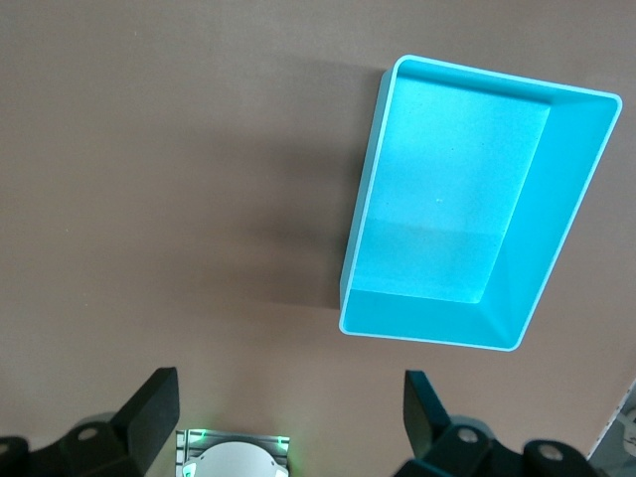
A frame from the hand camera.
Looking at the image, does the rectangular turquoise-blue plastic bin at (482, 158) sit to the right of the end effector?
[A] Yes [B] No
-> [A]
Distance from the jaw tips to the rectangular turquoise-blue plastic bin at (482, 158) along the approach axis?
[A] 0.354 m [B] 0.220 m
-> [A]
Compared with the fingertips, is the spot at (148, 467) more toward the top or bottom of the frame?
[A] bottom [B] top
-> [A]
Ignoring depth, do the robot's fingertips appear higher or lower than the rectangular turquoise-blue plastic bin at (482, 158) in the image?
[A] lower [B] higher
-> [A]
